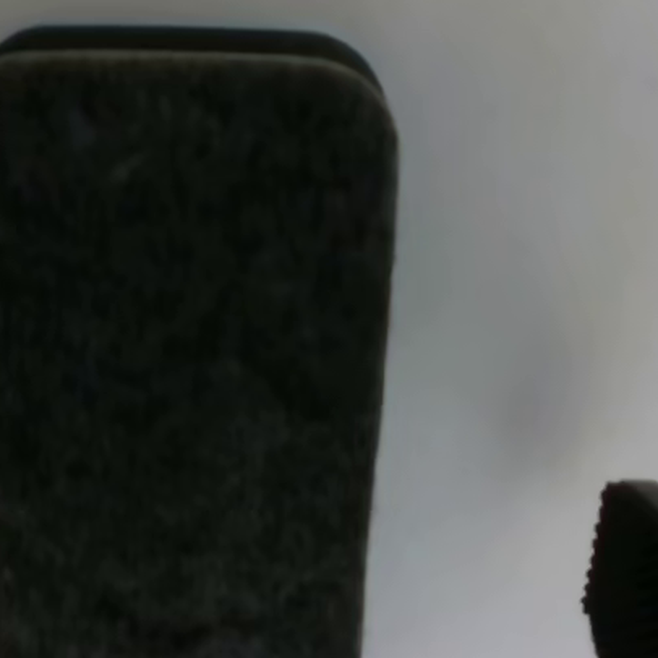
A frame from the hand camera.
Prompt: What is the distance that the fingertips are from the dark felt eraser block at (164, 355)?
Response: 30 millimetres from the fingertips.

